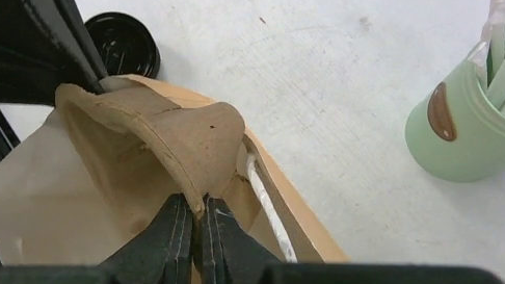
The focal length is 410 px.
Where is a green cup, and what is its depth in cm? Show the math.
Location: (458, 137)
Edges: (430, 96), (497, 171)
Apparent size = √((497 - 430)² + (171 - 96)²) = 101 px
Physical size ≈ 9.6 cm
Depth = focal length × physical size / apparent size = 410 × 9.6 / 101 = 39.0 cm
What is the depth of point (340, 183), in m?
0.462
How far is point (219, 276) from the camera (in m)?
0.081
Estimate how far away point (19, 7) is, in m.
0.141
